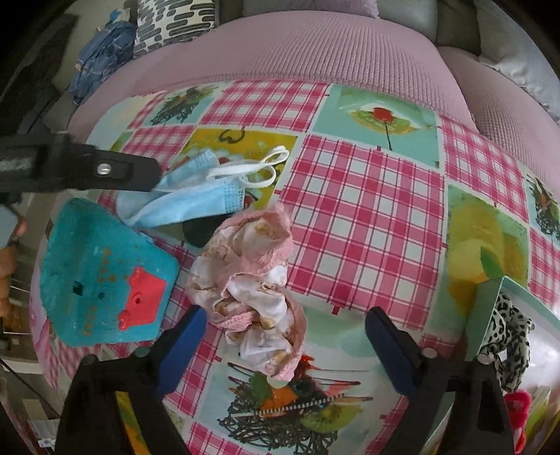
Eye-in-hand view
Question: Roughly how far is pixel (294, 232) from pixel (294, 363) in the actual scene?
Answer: 8.1 cm

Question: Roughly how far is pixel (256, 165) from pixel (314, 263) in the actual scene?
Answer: 7.7 cm

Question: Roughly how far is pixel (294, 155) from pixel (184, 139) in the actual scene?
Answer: 12.3 cm

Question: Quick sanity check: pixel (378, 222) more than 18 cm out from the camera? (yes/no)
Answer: no

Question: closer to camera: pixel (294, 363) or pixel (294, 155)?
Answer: pixel (294, 363)

